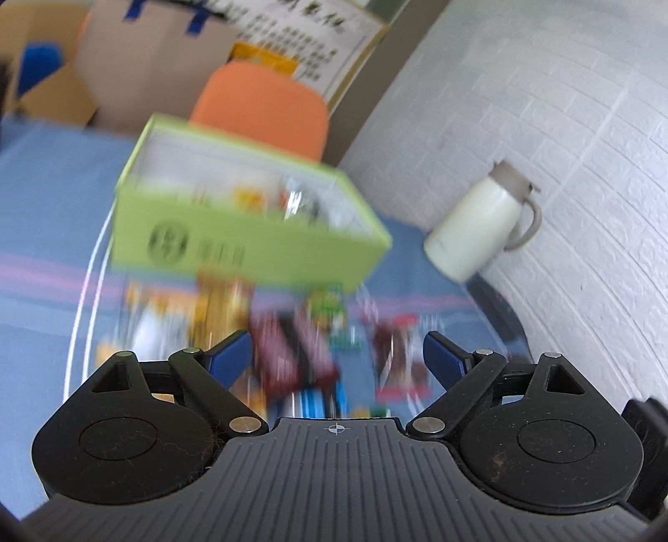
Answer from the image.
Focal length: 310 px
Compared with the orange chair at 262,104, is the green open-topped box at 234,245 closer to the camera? yes
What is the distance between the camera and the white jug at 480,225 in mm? The white jug at 480,225 sits about 563 mm away.
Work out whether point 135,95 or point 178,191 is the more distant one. Point 135,95 is the farther one.
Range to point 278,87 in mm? I'd estimate 669 mm.
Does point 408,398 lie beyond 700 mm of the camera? no
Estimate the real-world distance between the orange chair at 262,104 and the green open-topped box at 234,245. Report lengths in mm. approx 551 mm
